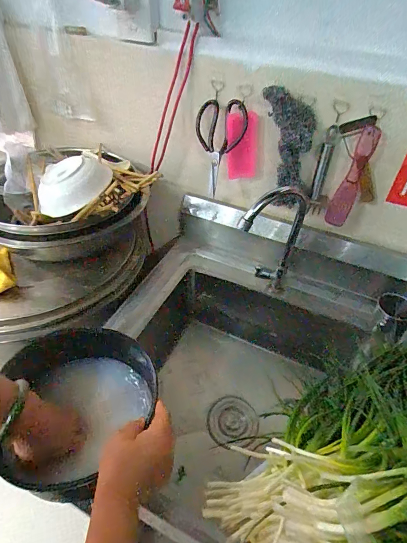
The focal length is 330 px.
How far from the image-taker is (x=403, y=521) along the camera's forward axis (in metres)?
0.254

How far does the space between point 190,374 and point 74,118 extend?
0.765 m

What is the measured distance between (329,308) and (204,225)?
0.370 metres

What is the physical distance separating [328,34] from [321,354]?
66.5 cm

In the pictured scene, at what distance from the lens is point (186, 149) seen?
812 mm

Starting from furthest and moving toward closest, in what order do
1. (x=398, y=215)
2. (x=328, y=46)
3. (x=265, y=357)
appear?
(x=265, y=357)
(x=398, y=215)
(x=328, y=46)

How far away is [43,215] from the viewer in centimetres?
66.0

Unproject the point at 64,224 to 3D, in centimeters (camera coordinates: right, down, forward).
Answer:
(-26.8, -9.1, 64.6)

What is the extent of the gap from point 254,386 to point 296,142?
1.890 feet

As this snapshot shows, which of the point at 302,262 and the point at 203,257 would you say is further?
the point at 203,257

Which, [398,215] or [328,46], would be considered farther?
[398,215]

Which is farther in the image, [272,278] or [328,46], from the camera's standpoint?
[272,278]

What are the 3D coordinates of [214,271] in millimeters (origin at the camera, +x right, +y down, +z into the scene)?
(27, 1, 846)

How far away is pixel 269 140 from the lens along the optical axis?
0.688m

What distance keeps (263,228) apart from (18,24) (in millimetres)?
671

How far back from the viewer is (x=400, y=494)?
266 mm

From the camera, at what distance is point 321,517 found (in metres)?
0.278

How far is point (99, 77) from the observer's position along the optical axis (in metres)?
0.787

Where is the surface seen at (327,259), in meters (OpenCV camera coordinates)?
(0.286, -0.027, 0.773)

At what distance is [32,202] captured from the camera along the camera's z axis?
0.790 metres

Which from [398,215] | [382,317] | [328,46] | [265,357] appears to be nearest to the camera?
[328,46]

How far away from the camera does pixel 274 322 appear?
83.6cm

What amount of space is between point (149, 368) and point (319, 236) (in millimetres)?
461
